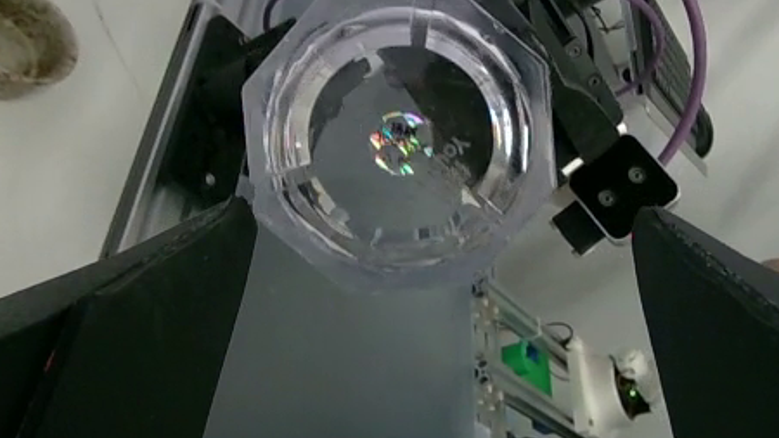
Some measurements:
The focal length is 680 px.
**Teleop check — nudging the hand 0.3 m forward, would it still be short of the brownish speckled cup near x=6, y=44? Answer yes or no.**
No.

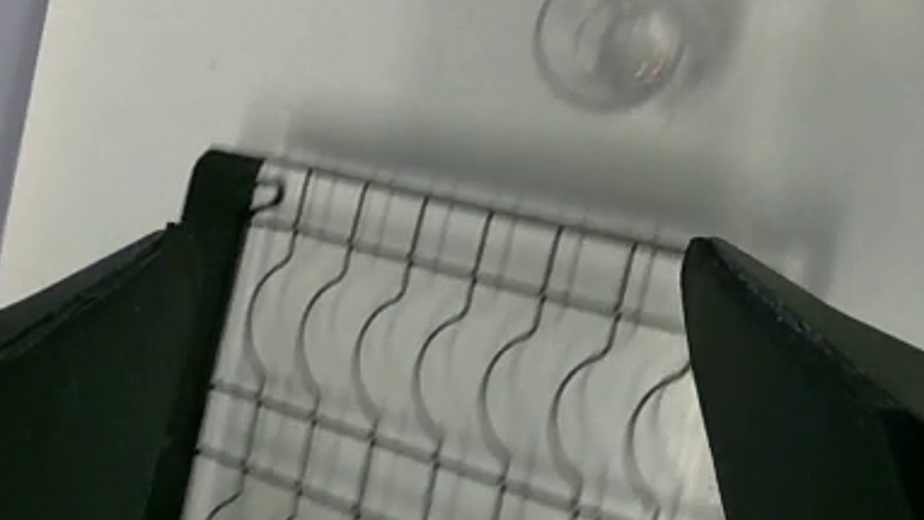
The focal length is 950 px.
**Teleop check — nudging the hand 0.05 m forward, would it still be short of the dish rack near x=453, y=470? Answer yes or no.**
Yes.

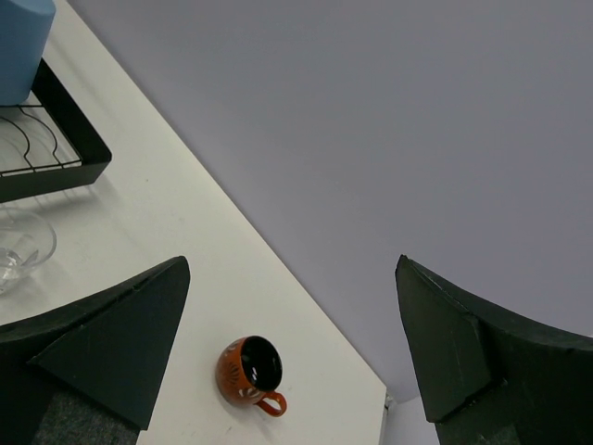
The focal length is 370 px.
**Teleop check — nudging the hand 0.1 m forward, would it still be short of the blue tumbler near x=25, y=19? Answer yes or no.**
Yes.

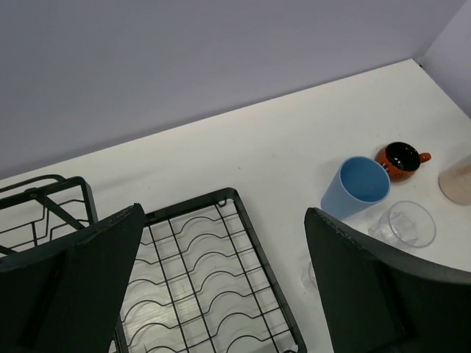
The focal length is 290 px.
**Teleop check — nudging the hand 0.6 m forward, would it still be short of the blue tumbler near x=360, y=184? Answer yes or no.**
No.

